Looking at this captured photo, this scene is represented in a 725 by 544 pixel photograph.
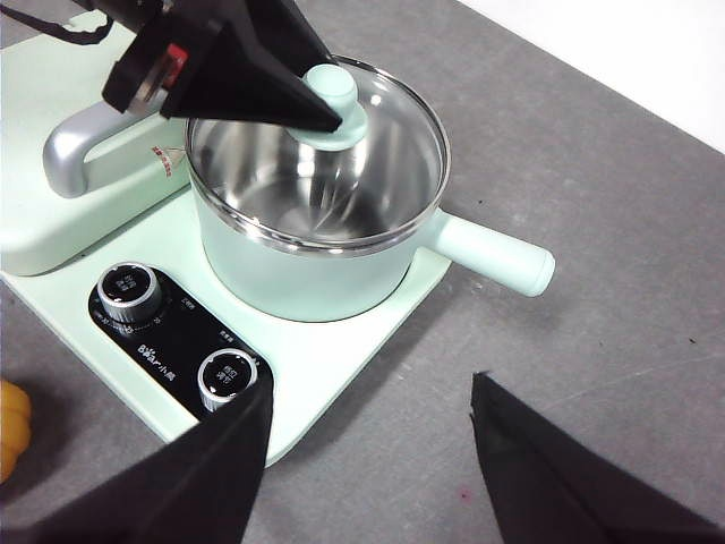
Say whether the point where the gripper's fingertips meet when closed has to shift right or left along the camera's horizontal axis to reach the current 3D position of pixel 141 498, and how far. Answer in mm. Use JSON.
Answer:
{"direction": "left", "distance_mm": 34}

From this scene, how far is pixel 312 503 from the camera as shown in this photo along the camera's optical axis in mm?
330

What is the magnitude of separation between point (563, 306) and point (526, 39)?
41.2 cm

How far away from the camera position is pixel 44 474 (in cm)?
31.4

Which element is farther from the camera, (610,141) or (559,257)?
(610,141)

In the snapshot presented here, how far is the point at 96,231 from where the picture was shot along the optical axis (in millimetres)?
333

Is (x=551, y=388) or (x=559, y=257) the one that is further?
(x=559, y=257)

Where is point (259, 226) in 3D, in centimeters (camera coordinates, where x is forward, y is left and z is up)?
(26.6, 5.8, 2.3)

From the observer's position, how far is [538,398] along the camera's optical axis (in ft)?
1.311

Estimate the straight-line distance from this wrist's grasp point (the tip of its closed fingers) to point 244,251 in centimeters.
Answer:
18.6

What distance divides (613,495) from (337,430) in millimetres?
303

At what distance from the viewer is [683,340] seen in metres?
0.454

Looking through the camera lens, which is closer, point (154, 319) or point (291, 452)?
point (154, 319)

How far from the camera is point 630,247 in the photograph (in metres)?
0.505

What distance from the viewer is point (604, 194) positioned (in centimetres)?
54.1

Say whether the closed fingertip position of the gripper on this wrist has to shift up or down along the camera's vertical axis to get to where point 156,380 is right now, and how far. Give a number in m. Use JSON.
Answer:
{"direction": "down", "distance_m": 0.035}

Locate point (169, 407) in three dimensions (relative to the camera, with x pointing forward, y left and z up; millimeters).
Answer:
(293, 116, -79)

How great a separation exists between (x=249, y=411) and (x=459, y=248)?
0.240 m

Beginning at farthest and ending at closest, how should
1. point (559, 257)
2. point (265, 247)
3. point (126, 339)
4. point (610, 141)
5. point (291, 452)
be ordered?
1. point (610, 141)
2. point (559, 257)
3. point (291, 452)
4. point (126, 339)
5. point (265, 247)

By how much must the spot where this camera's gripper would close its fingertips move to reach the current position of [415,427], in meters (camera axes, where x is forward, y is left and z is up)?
(0.246, -0.031, -0.084)

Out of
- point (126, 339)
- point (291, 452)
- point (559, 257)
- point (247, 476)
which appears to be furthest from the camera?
point (559, 257)

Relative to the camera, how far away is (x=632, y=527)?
6.5 cm

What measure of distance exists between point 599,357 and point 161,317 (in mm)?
343

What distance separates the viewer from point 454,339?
0.415 m

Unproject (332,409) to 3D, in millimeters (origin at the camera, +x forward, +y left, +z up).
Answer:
(366, 28, -100)

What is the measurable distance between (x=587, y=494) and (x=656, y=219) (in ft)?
1.770

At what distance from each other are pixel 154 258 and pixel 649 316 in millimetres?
416
